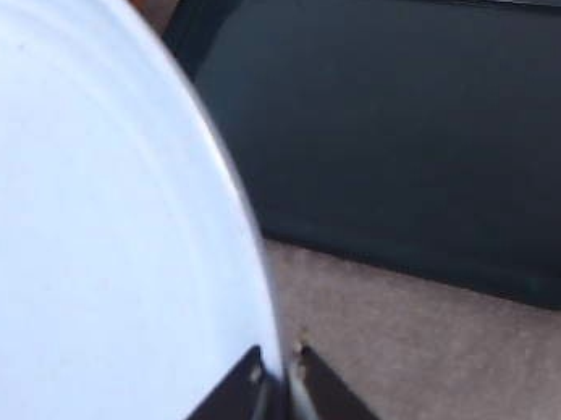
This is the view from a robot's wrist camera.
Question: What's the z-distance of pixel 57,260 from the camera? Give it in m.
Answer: around 0.166 m

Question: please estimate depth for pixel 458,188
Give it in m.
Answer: around 0.350 m

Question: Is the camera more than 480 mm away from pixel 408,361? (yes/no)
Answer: no

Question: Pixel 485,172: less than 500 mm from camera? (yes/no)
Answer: yes

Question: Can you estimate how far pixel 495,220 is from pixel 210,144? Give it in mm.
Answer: around 250 mm

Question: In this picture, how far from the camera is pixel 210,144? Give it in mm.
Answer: around 116 mm

